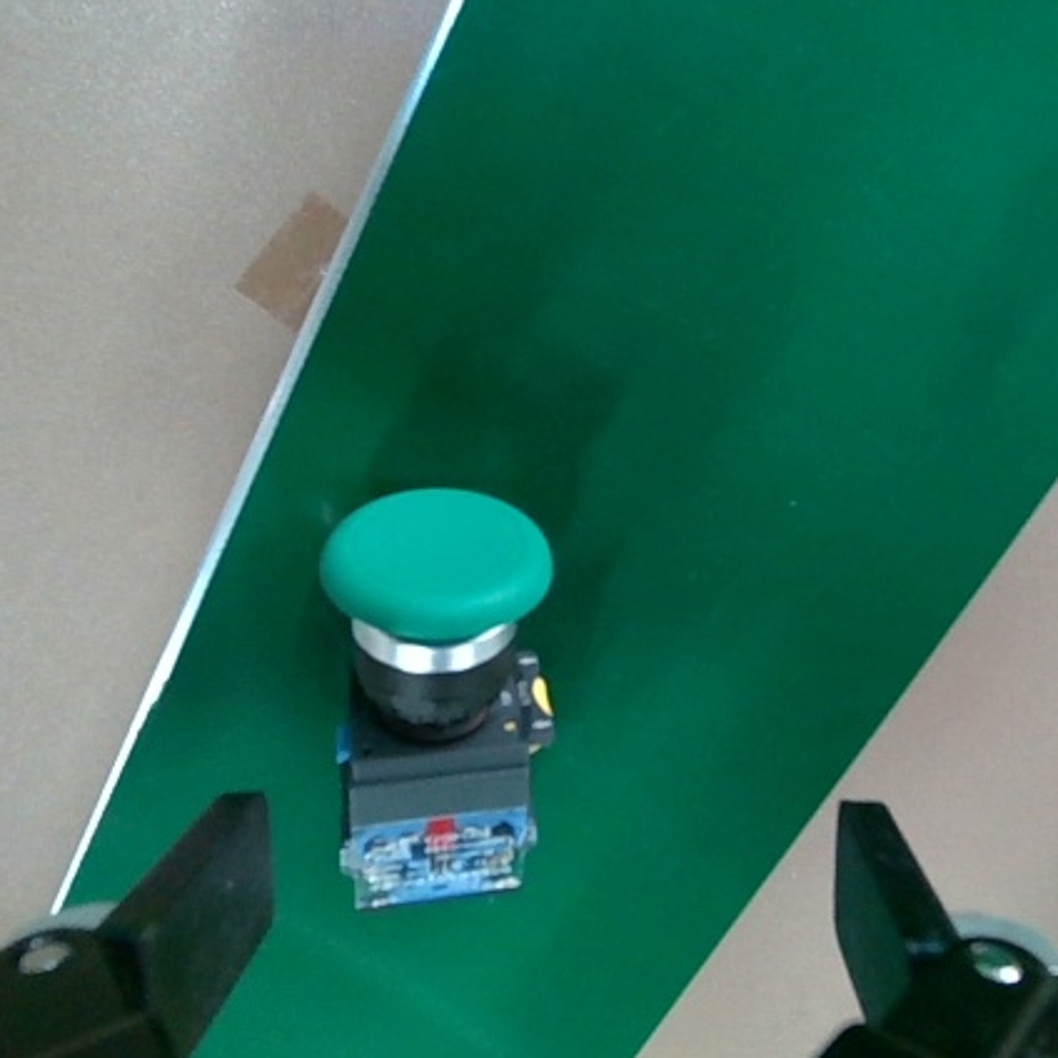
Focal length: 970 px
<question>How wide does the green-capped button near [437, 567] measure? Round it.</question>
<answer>3 cm.</answer>
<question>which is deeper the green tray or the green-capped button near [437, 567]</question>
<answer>The green tray.</answer>
